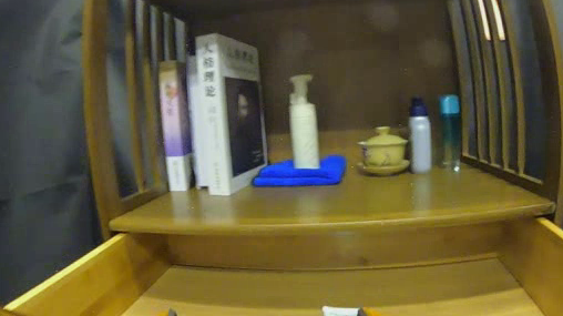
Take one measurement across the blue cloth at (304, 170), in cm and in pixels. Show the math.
Physical size ≈ 13.9 cm
Endpoints: (258, 173), (344, 169)
Size in pixels = sqrt((344 - 258)^2 + (173 - 169)^2) = 86 px
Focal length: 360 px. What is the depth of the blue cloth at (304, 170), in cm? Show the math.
Depth = focal length * physical size / size in pixels = 360 * 13.9 / 86 = 58.2 cm
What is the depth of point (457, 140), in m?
0.570
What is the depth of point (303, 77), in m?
0.594
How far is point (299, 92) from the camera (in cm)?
60.2
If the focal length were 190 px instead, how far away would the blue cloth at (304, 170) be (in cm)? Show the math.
Depth = focal length * physical size / size in pixels = 190 * 13.9 / 86 = 30.7 cm
